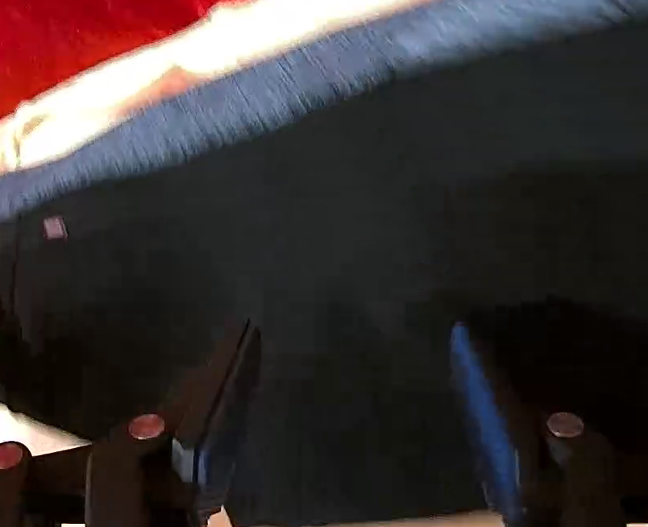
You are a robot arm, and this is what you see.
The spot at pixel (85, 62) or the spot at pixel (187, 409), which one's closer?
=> the spot at pixel (187, 409)
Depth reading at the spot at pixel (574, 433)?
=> 7.4 centimetres
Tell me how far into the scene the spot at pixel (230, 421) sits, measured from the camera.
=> 9.3 centimetres
